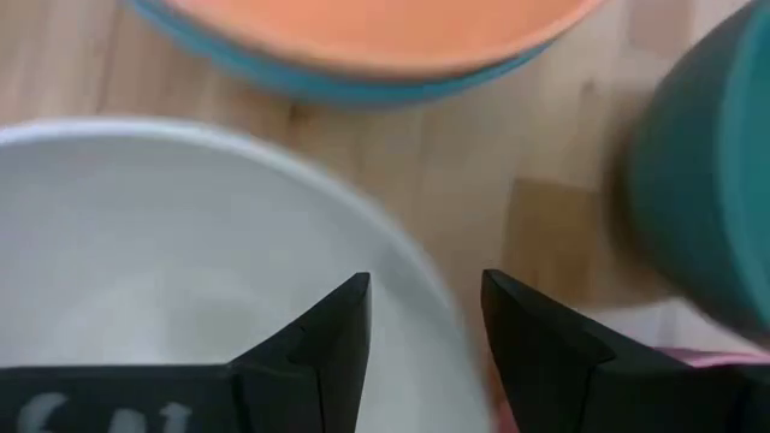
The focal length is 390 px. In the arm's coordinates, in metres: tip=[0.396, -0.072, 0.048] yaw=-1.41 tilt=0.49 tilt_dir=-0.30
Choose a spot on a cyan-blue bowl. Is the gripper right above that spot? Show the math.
Cyan-blue bowl: pixel (314, 85)
Going straight down, the gripper lands at: (386, 278)
Gap right in the image ≈ -0.031 m
Gap up in the image ≈ 0.047 m
Image right, in the arm's axes = (cos(yaw), sin(yaw)) = (cos(-1.41), sin(-1.41)) = (0.160, -0.987)
Image up, in the arm's axes = (-sin(yaw), cos(yaw)) = (0.987, 0.160)
Move = gap right × image right + gap up × image up = -0.031 × (0.160, -0.987) + 0.047 × (0.987, 0.160) = (0.041, 0.038) m
Goal = tip + move = (0.396, -0.072) + (0.041, 0.038) = (0.437, -0.034) m
Length of the move = √(0.041² + 0.038²) = 0.056 m
Lined up (within 0.02 m)? 0.056 ≥ 0.02, so no
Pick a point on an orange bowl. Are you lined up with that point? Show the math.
Orange bowl: pixel (367, 37)
Going straight down, the gripper lands at: (386, 278)
Gap right in the image ≈ -0.008 m
Gap up in the image ≈ 0.099 m
Image right, in the arm's axes = (cos(yaw), sin(yaw)) = (cos(-1.41), sin(-1.41)) = (0.160, -0.987)
Image up, in the arm's axes = (-sin(yaw), cos(yaw)) = (0.987, 0.160)
Move = gap right × image right + gap up × image up = -0.008 × (0.160, -0.987) + 0.099 × (0.987, 0.160) = (0.096, 0.024) m
Goal = tip + move = (0.396, -0.072) + (0.096, 0.024) = (0.492, -0.048) m
Length of the move = √(0.096² + 0.024²) = 0.099 m
Lined up (within 0.02 m)? 0.099 ≥ 0.02, so no
